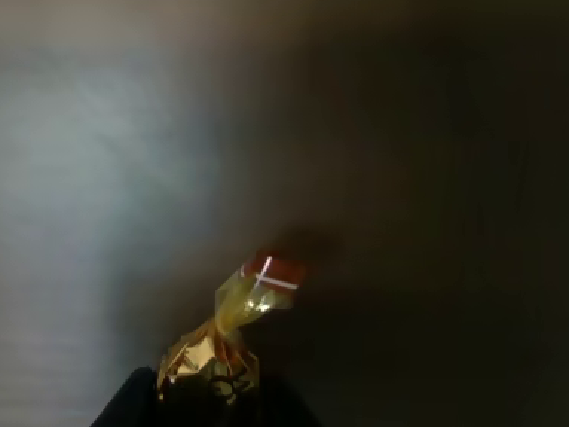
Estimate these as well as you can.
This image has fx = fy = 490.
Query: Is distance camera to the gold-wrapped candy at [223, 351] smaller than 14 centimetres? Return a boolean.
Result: true
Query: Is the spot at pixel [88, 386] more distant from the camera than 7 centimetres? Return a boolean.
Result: true
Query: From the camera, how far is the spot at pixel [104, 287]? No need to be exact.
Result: 11 centimetres
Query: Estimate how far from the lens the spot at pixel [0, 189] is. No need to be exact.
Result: 10 centimetres
